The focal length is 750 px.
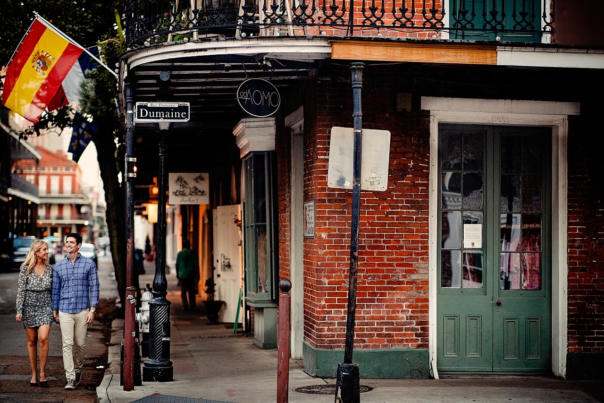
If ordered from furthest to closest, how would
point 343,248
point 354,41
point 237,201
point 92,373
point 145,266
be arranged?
point 145,266 → point 237,201 → point 92,373 → point 343,248 → point 354,41

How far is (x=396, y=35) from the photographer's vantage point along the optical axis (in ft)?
29.8

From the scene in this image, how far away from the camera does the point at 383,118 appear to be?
9.16 metres

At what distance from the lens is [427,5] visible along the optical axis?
9195mm

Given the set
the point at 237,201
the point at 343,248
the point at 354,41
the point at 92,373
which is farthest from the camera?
the point at 237,201

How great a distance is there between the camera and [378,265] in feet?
29.9

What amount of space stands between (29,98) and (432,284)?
20.1ft

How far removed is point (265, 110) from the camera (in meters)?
9.17

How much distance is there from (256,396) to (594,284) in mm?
4465

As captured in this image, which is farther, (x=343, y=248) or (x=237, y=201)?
(x=237, y=201)

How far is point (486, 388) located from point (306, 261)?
2.70 m

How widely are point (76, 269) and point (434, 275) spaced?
14.5ft

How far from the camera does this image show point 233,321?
16266mm

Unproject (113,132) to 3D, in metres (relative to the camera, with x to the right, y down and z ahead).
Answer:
(-4.46, -1.62, 17.86)

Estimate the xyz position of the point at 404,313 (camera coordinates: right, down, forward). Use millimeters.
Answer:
(1244, 1368, 9188)

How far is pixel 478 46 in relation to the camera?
8023 mm

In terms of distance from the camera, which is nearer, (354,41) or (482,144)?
(354,41)

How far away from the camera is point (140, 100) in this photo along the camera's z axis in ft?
38.9

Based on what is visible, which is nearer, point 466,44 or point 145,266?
point 466,44

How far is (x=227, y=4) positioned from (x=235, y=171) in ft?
25.0

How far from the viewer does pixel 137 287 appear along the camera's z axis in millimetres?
16516

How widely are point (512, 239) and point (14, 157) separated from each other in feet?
181

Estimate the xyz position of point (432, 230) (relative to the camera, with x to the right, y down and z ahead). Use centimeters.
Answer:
(160, 35, 930)
